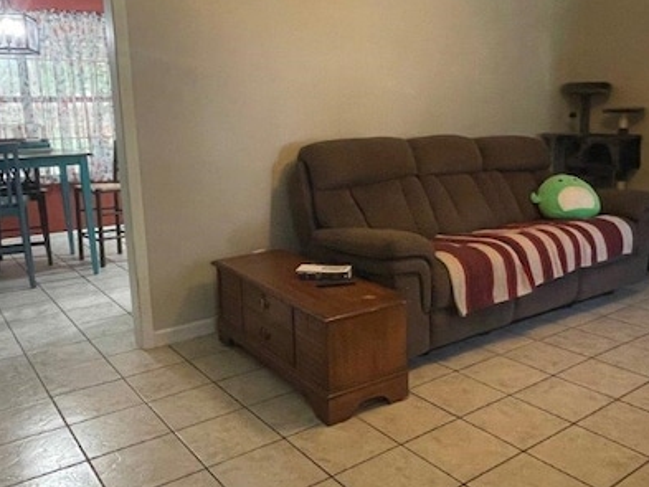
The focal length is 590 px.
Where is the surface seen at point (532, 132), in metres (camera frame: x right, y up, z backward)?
(1.64, 0.87, -4.59)

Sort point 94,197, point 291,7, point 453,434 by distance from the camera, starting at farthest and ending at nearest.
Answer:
point 94,197
point 291,7
point 453,434

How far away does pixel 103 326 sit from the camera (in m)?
3.40

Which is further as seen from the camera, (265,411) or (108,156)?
(108,156)

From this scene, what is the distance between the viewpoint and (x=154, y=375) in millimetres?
2749

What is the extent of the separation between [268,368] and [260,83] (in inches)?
58.7

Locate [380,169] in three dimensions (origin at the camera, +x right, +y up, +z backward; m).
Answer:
(0.32, 0.42, -3.33)

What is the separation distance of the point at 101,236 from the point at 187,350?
6.91 feet

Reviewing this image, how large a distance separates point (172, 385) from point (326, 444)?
2.80 ft

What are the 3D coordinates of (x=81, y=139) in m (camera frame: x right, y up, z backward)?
(-2.35, 1.01, -5.87)

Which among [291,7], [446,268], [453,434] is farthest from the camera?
[291,7]

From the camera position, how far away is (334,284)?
99.9 inches

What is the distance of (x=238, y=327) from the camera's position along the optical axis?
290 centimetres

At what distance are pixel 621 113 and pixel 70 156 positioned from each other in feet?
13.4

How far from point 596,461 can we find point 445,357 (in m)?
0.99

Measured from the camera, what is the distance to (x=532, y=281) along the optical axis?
117 inches

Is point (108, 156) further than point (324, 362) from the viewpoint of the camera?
Yes

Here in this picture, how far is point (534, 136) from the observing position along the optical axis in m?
4.60

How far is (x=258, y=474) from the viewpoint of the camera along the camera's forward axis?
1.96 m

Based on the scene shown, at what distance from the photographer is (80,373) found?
2.79m

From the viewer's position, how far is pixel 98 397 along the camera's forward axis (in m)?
2.55

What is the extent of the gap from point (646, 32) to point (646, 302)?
6.82 ft

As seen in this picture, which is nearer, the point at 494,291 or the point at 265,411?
the point at 265,411
